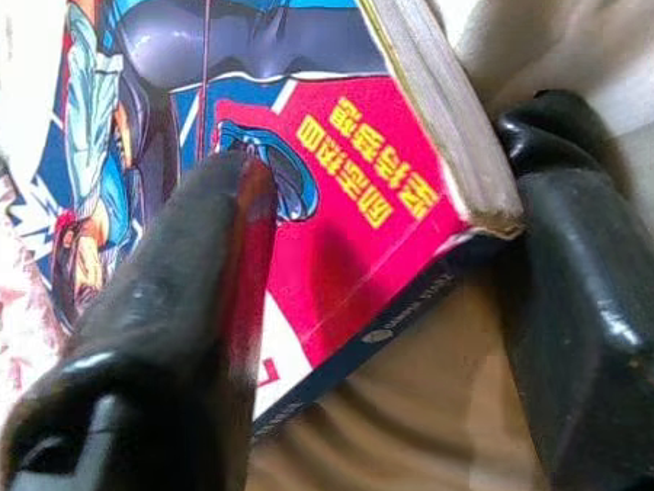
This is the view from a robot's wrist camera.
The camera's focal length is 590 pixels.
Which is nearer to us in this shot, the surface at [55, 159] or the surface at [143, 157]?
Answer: surface at [143, 157]
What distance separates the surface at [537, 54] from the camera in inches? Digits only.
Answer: 3.4
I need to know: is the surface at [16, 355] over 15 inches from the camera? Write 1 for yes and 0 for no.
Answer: 0
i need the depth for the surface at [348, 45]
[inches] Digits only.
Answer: 3.6
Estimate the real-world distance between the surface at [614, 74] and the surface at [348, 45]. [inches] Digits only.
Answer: 1.6
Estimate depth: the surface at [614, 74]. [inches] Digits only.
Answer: 3.1
